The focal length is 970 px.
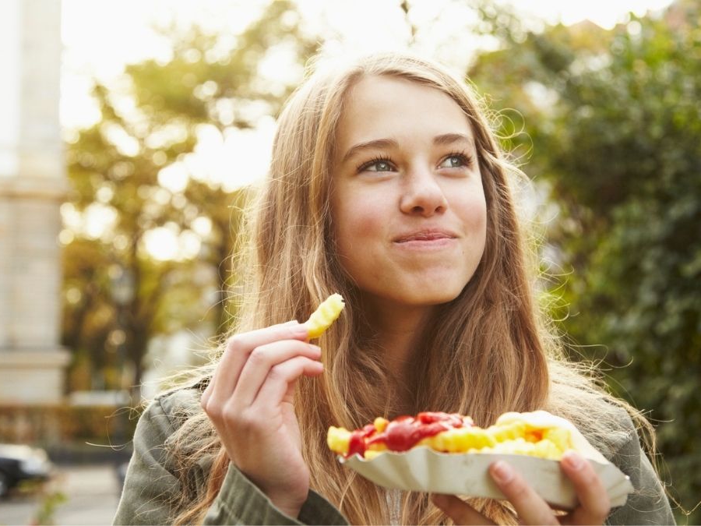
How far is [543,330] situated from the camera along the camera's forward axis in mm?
2568

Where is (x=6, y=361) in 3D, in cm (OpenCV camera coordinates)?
(-873, 249, 2464)

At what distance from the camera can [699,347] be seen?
701 cm

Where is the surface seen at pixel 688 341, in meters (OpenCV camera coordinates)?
(2.51, 0.58, 7.14)

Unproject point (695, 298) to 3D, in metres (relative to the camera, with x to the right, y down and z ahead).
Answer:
(2.49, 0.25, 6.96)

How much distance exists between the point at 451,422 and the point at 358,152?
0.80 m

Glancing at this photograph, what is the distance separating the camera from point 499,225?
2497mm

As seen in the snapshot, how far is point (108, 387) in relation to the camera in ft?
174

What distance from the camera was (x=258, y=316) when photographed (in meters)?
2.36

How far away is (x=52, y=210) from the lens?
25.7 metres

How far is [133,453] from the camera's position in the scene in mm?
2145

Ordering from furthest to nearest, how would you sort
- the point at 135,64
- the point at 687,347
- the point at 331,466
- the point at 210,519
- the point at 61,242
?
1. the point at 61,242
2. the point at 135,64
3. the point at 687,347
4. the point at 331,466
5. the point at 210,519

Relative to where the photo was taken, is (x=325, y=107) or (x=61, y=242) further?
(x=61, y=242)

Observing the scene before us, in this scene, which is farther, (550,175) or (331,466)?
(550,175)

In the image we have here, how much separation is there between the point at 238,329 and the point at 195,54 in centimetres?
2231

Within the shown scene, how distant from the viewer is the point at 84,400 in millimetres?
36340

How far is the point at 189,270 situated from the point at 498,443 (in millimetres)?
32110

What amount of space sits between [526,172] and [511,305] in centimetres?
605

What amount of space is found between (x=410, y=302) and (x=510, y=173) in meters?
0.65

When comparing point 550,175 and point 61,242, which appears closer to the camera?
point 550,175

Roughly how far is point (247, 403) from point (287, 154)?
915mm

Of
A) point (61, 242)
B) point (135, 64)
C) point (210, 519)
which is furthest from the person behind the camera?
point (61, 242)

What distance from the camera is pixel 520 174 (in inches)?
117
